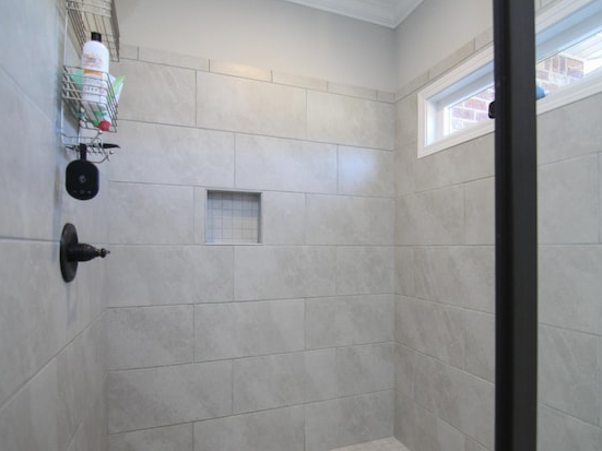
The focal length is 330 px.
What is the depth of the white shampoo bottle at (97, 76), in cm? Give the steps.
Endpoints: (96, 32), (92, 118)
Actual size ≈ 21.5 cm
Size in the image = sqrt((96 - 92)^2 + (118 - 32)^2) = 86 px
Depth = focal length * actual size / size in the image = 330 * 21.5 / 86 = 82.5 cm
